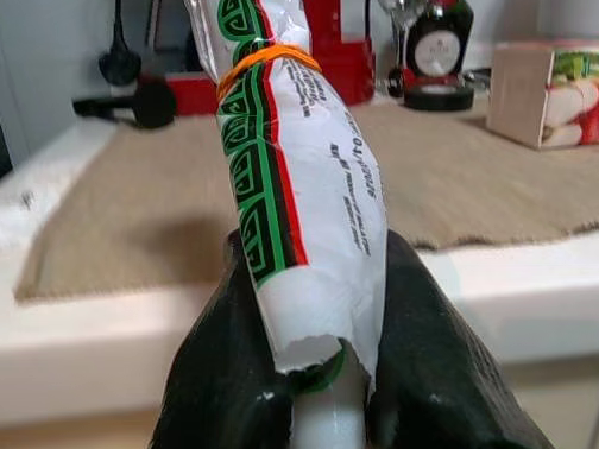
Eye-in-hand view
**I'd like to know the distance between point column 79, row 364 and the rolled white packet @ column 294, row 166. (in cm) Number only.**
14

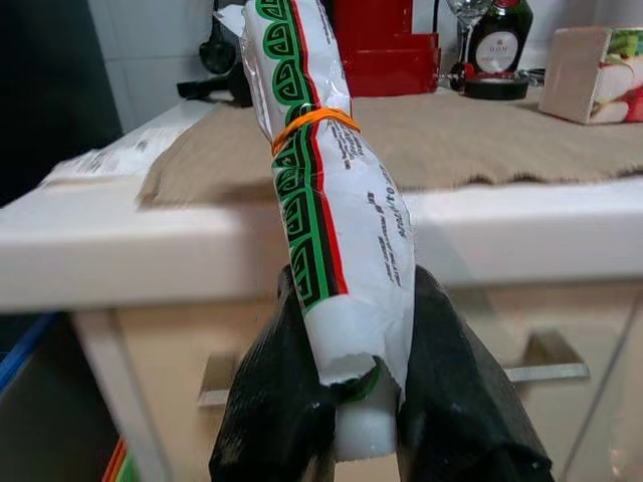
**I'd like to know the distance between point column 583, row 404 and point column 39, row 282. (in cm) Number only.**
32

